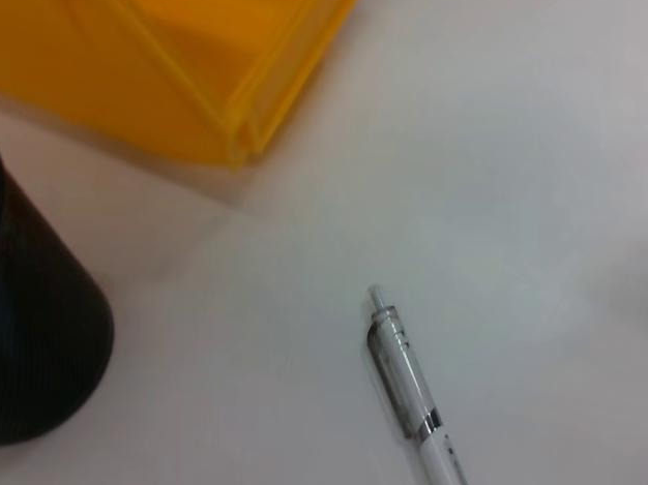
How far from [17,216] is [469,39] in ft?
0.793

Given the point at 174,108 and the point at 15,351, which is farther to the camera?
the point at 174,108

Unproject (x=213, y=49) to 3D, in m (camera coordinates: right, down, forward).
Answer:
(-0.056, -0.099, 0.325)

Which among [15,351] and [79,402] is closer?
[15,351]

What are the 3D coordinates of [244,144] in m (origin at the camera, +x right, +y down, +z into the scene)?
(-0.031, -0.039, 0.250)

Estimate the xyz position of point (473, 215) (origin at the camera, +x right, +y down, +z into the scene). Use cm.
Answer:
(6.6, -1.2, 28.2)

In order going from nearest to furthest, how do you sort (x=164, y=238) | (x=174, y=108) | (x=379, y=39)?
1. (x=174, y=108)
2. (x=164, y=238)
3. (x=379, y=39)

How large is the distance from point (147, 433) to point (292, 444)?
0.181ft

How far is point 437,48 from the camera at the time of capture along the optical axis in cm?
32.9

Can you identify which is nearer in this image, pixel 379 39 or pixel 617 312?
pixel 617 312

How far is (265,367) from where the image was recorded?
25.1 centimetres

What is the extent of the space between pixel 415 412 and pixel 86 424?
125 millimetres

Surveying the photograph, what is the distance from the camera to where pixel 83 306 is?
0.231 metres

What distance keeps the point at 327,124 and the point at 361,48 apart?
0.173 ft

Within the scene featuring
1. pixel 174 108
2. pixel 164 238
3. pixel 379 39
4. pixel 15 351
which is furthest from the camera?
pixel 379 39

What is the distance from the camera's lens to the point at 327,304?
0.863 ft

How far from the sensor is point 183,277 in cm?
27.1

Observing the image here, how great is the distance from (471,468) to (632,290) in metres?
0.102

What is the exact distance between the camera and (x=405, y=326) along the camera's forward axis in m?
0.258

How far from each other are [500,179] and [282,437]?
15.0 cm

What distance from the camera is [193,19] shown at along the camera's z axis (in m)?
0.334

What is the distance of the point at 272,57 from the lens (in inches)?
9.66

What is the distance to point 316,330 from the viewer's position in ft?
0.845
